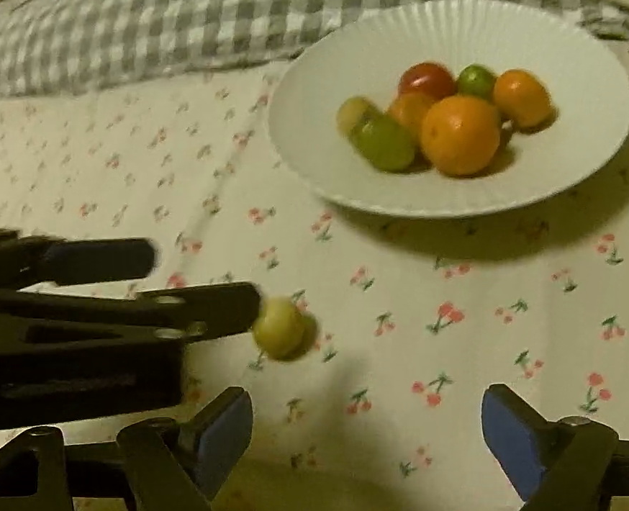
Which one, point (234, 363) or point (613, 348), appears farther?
point (234, 363)

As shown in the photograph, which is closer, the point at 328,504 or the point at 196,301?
the point at 196,301

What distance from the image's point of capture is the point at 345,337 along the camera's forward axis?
24.6cm

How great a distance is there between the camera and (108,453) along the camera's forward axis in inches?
3.26

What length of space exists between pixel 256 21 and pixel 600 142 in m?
0.290

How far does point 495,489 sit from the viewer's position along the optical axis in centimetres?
18.3

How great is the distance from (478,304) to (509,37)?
19.5cm

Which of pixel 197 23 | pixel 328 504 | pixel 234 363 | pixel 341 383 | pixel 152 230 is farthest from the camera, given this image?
pixel 197 23

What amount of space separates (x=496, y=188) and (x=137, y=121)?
0.999 ft

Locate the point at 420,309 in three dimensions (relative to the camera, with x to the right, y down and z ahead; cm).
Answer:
(4.9, 2.5, 24.4)

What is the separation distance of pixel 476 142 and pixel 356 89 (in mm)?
113

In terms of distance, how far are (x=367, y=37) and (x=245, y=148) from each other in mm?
114

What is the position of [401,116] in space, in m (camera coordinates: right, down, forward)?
(0.047, -0.076, 0.286)

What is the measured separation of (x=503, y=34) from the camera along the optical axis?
322 millimetres

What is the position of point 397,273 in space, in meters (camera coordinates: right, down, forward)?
(0.041, 0.009, 0.261)

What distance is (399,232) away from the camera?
0.278 meters

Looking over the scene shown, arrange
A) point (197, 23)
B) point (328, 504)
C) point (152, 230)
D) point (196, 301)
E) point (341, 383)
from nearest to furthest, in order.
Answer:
point (196, 301)
point (328, 504)
point (341, 383)
point (152, 230)
point (197, 23)

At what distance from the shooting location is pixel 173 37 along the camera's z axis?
0.437 m

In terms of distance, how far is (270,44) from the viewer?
0.407 m

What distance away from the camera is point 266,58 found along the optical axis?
40.8 centimetres

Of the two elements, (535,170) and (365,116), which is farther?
(365,116)

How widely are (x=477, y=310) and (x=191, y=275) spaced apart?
15.6 cm

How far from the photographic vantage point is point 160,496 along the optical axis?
7.0 centimetres
